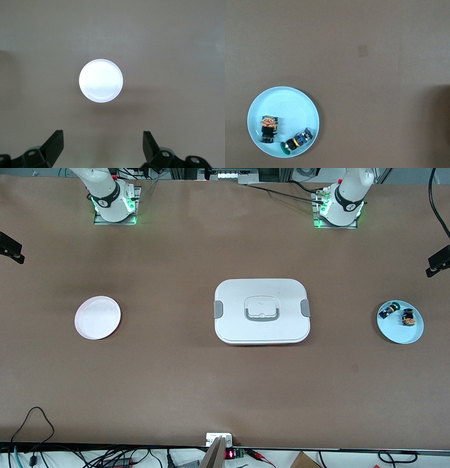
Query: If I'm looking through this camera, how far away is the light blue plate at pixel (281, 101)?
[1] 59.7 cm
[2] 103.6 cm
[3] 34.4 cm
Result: [1]
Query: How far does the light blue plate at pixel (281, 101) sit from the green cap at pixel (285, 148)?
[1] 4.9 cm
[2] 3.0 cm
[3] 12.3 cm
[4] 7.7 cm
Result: [3]
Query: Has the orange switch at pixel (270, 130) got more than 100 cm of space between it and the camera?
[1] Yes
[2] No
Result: [2]
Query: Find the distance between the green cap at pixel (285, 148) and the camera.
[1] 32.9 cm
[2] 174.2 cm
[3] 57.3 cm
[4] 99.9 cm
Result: [3]
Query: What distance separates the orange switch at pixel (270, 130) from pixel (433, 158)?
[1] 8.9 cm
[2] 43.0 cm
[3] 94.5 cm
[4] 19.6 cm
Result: [2]
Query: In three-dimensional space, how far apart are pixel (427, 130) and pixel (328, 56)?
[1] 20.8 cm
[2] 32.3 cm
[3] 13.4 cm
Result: [2]
